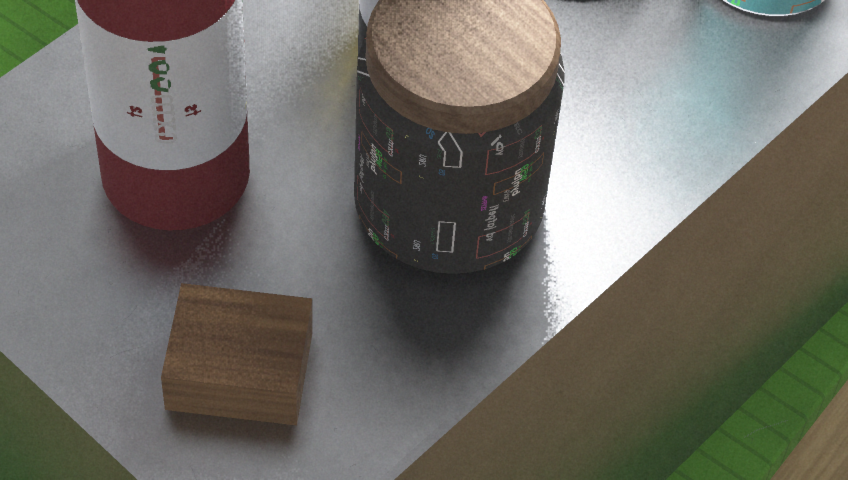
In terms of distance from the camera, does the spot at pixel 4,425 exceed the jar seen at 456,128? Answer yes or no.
Yes.

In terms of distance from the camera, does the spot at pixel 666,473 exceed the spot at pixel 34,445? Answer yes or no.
Yes.

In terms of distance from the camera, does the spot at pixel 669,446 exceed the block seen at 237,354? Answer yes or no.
Yes.

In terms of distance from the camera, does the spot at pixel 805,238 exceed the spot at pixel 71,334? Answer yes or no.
Yes.

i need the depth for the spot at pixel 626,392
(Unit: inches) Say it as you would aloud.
Thirty-six inches.

